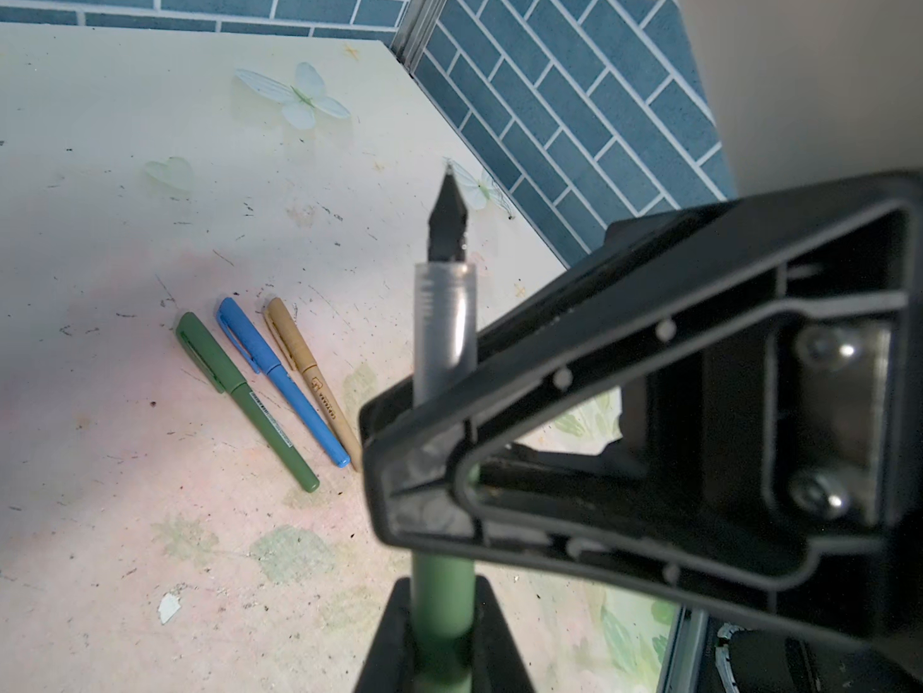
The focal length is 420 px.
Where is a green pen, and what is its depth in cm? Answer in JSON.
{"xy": [204, 349], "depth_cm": 27.5}
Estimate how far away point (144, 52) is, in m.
0.37
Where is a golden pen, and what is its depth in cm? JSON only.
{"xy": [284, 331], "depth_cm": 30.9}
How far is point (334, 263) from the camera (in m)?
0.37
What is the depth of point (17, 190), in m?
0.27
